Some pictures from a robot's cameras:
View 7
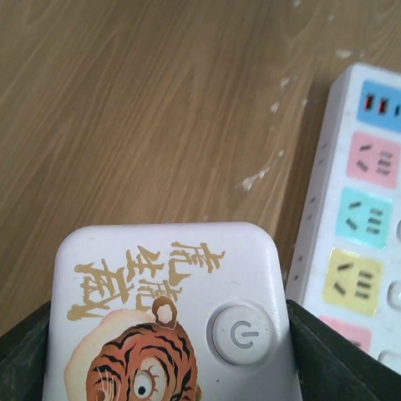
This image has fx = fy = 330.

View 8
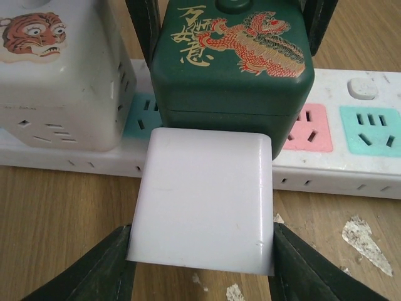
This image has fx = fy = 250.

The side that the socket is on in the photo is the right.
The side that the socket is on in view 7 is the right.
